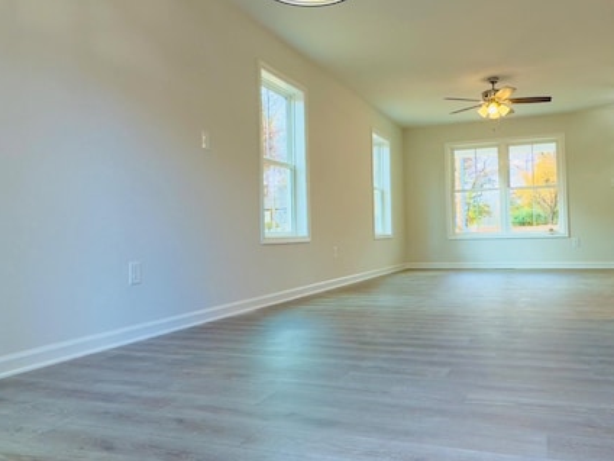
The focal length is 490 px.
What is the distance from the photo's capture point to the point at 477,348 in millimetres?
2456

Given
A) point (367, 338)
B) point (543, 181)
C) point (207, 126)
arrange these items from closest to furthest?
point (367, 338)
point (207, 126)
point (543, 181)

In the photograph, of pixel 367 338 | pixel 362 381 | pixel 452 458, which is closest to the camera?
pixel 452 458

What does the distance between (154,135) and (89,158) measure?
0.54 m

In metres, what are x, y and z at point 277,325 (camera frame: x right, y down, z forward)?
(-0.19, 0.64, 3.36)

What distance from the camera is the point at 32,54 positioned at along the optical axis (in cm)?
256

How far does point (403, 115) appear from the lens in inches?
299

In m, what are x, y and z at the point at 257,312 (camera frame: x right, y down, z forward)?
(-0.39, 0.66, 4.01)

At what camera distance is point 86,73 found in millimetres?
2819

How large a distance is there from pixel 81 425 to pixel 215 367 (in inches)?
28.5

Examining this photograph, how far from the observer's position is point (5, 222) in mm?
2404

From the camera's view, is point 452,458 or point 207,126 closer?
point 452,458

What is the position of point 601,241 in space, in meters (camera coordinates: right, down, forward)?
(4.58, 0.17, 7.24)

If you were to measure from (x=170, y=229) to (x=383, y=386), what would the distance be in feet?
6.52

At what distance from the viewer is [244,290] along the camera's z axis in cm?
410

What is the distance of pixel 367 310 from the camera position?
3906 millimetres

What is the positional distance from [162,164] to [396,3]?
7.26 ft

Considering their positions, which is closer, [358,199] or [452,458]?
[452,458]

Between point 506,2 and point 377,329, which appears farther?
point 506,2

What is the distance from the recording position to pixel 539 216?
7.70 metres

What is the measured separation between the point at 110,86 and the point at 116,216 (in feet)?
2.46

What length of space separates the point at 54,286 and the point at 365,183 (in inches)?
185

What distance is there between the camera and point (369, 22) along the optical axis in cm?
425
